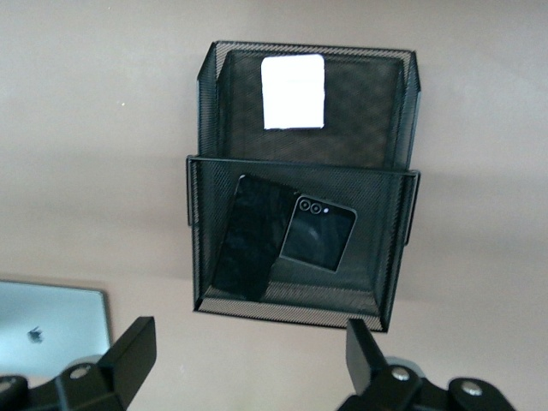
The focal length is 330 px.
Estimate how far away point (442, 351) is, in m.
0.57
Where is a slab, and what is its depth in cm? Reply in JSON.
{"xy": [247, 247], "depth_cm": 41.0}
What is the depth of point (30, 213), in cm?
58.4
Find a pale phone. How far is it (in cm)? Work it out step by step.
Location: (292, 92)
Edge pixels: (292, 55), (294, 129)
Span in pixels = √((294 − 292)² + (129 − 55)²) = 74 px
Real span ≈ 8.5 cm
Distance = focal length × real span ÷ span in pixels = 330 × 8.5 ÷ 74 = 37.9 cm
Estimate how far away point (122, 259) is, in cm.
58.9
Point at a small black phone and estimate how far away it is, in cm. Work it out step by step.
Location: (318, 234)
Edge pixels: (309, 263), (328, 203)
Span in pixels = √((328 − 309)² + (263 − 203)²) = 63 px
Real span ≈ 7.8 cm
Distance = focal length × real span ÷ span in pixels = 330 × 7.8 ÷ 63 = 40.9 cm
